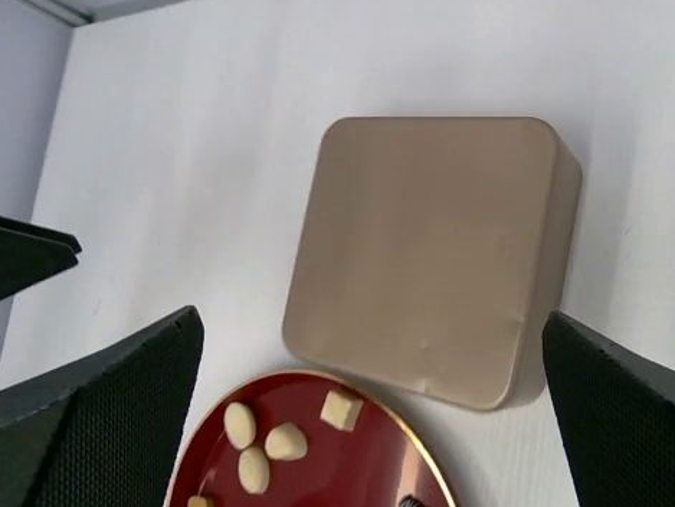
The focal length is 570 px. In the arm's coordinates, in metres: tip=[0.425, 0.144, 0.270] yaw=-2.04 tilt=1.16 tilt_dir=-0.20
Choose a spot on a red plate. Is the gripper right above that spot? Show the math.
Red plate: pixel (331, 501)
Where the gripper would land: (586, 357)
Error right in the picture: about -0.200 m
Error up in the picture: about -0.109 m
Picture right, in the arm's axes = (cos(yaw), sin(yaw)) = (cos(-2.04), sin(-2.04)) = (-0.452, -0.892)
Picture up, in the arm's axes = (-sin(yaw), cos(yaw)) = (0.892, -0.452)
Move = error right * picture right + error up * picture up = -0.200 * (-0.452, -0.892) + (-0.109) * (0.892, -0.452) = (-0.007, 0.228) m
New position = tip + move = (0.425, 0.144) + (-0.007, 0.228) = (0.418, 0.372) m
Length of the move = sqrt((-0.007)^2 + 0.228^2) = 0.228 m
Lined up (within 0.02 m)? 0.228 >= 0.02, so no
